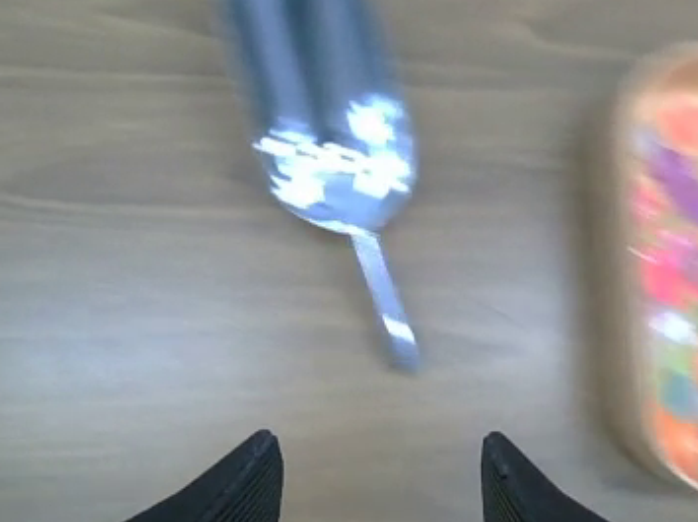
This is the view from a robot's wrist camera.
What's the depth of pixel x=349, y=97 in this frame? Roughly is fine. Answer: 31 cm
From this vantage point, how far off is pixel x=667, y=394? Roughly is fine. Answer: 33 cm
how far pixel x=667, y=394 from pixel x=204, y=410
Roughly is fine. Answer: 21 cm
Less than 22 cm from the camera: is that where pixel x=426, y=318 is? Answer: no
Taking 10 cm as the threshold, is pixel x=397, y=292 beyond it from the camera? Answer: yes
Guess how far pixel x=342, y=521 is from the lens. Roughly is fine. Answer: 33 cm
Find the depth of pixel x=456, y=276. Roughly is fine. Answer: 35 cm
